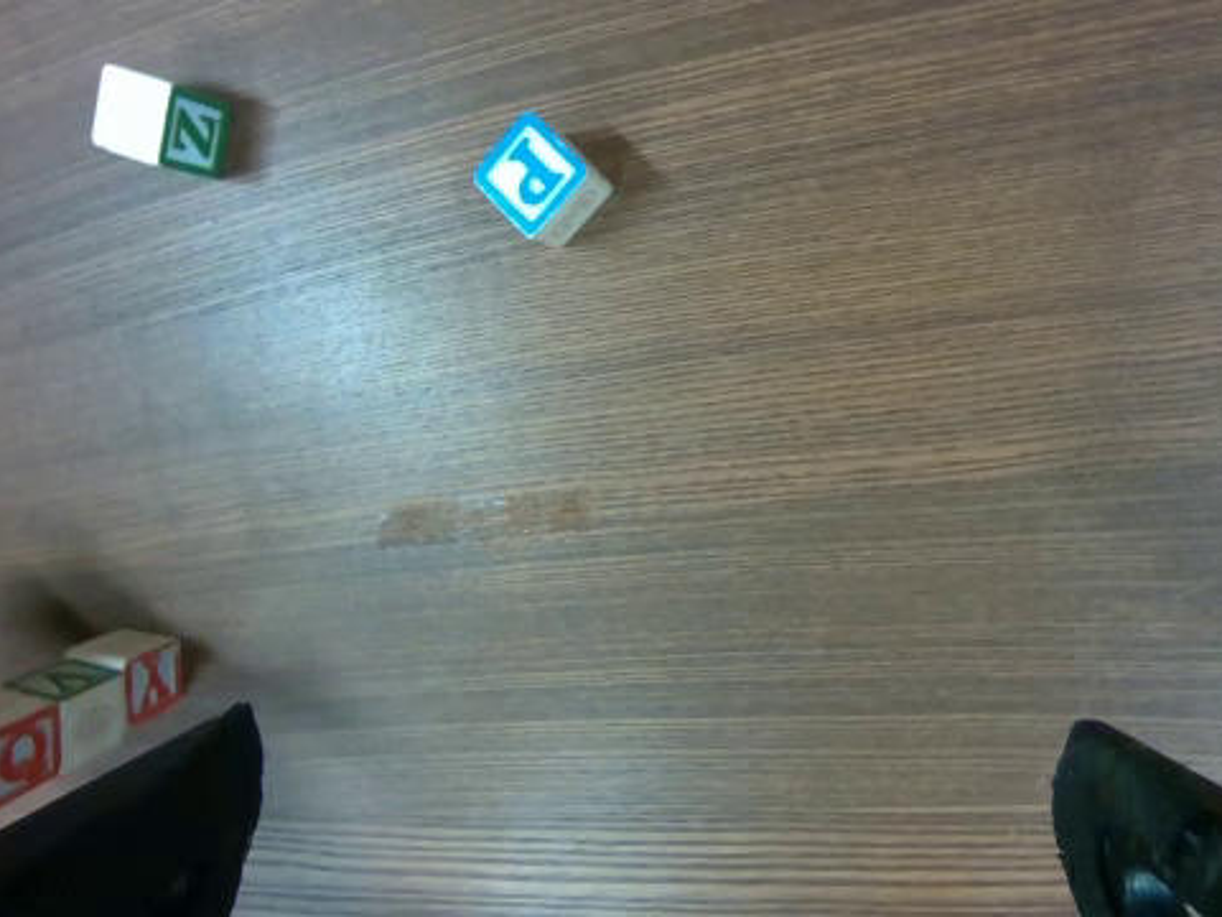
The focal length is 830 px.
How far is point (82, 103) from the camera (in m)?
0.34
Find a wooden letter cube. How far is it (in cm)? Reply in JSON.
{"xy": [138, 653], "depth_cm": 34.1}
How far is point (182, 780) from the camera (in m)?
0.08
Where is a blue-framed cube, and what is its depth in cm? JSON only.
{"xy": [540, 179], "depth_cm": 26.6}
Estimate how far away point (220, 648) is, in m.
0.36
